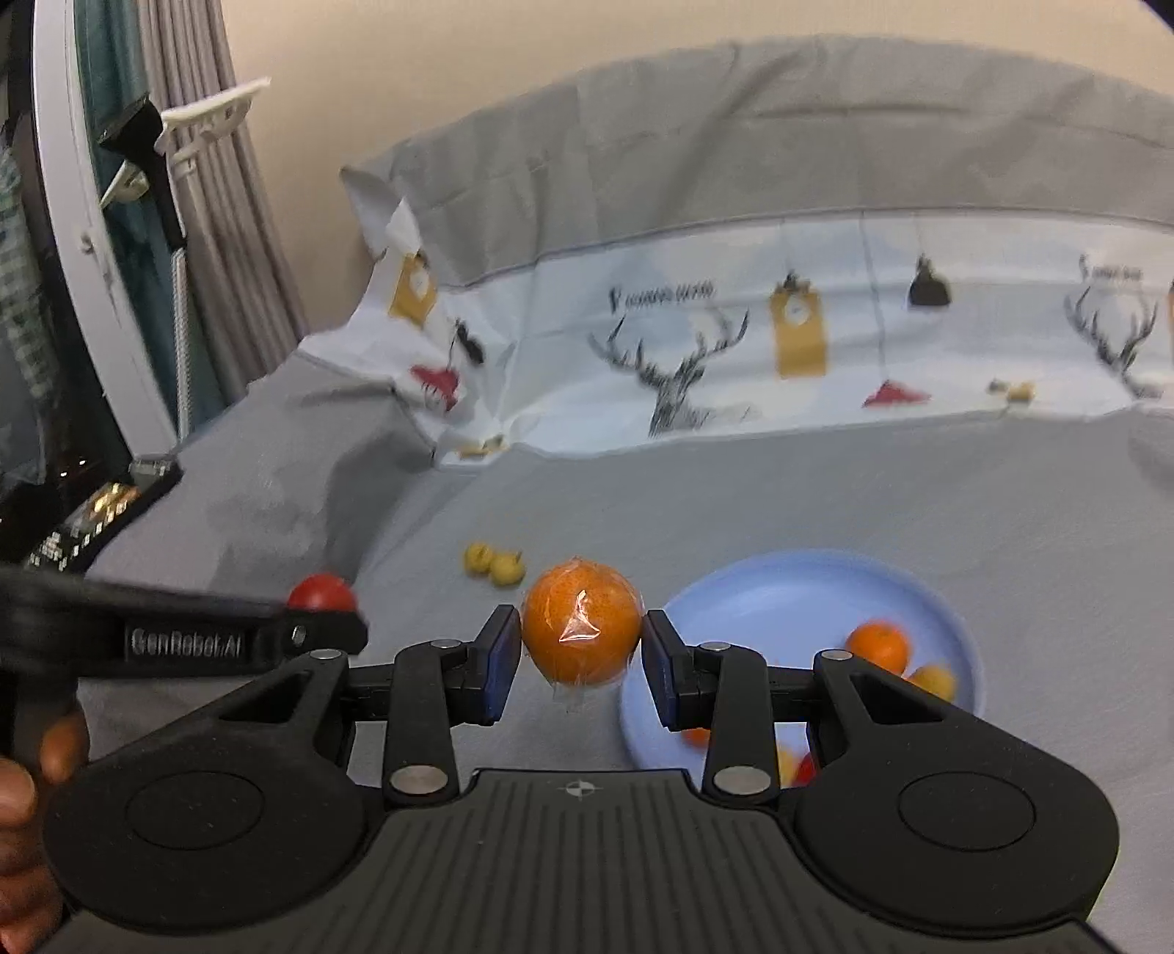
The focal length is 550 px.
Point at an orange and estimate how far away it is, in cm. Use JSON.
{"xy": [580, 614], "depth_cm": 13.0}
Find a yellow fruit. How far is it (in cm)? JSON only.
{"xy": [478, 555], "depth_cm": 43.4}
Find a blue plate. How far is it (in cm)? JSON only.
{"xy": [789, 604], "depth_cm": 33.3}
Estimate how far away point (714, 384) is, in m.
0.614
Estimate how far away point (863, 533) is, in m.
0.375
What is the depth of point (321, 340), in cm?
54.5
